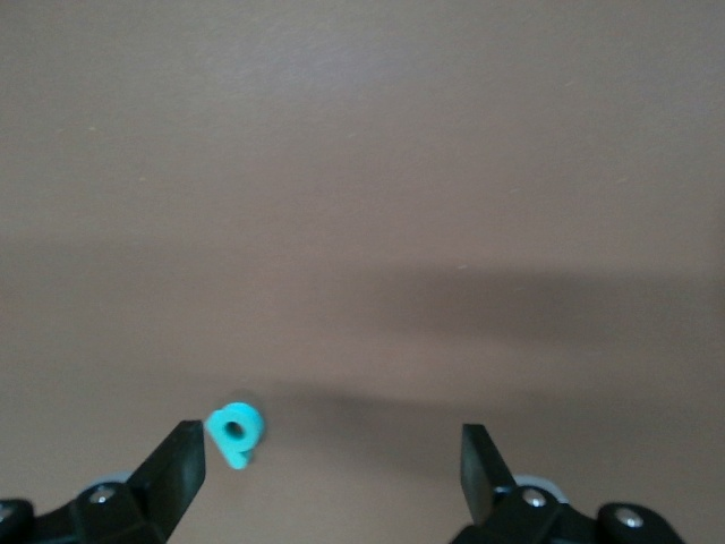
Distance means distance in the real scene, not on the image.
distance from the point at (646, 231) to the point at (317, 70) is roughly 15.6 centimeters
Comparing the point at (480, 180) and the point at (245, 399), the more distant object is the point at (245, 399).
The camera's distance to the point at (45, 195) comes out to 21.3 centimeters.
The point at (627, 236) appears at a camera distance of 18.7 centimeters.
